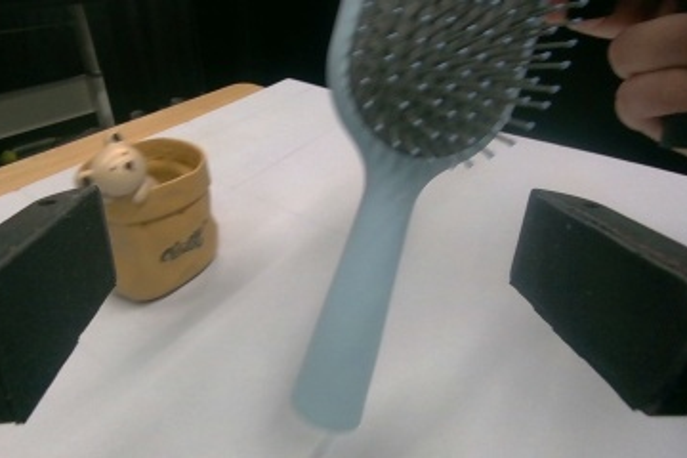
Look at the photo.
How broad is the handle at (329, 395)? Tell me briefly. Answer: The true width of the handle at (329, 395) is 2.3 centimetres.
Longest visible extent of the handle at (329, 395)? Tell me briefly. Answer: Taking its longest dimension, the handle at (329, 395) measures about 9.7 centimetres.
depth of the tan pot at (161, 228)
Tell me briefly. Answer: The tan pot at (161, 228) is at a depth of 24.0 centimetres.
